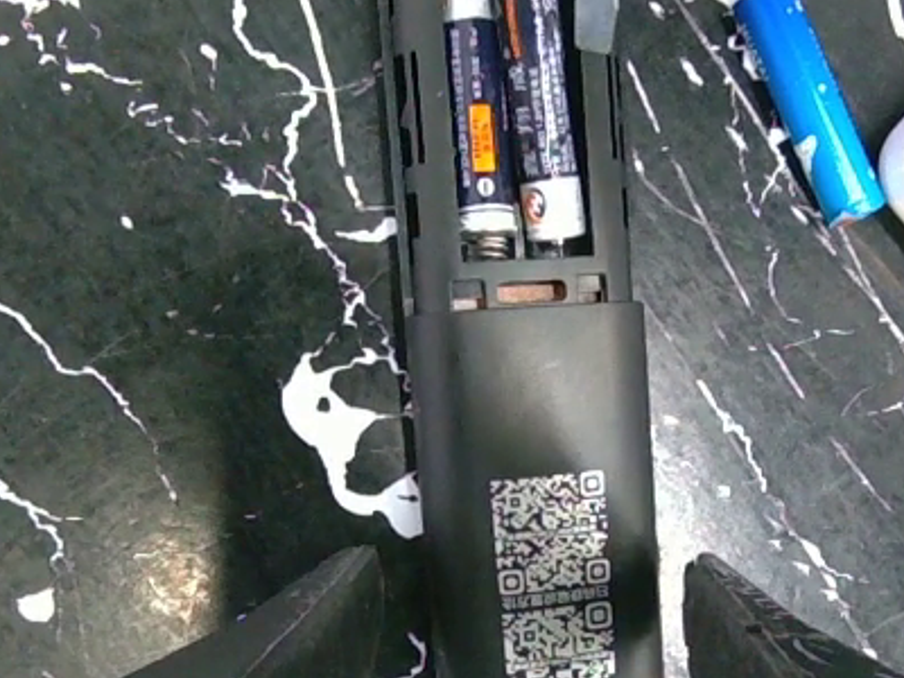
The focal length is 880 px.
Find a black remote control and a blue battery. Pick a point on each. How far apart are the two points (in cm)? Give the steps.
Black remote control: pixel (536, 566), depth ≈ 14.2 cm
Blue battery: pixel (810, 91), depth ≈ 15.0 cm
Gap across the image ≈ 9.3 cm
Depth gap = 15.0 − 14.2 = 0.8 cm
Straight-line distance = √(gap across the image² + depth gap²) = √(9.3² + 0.8²) = 9.3 cm
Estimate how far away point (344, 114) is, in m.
0.144
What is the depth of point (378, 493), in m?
0.151
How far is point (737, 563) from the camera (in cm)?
16.6
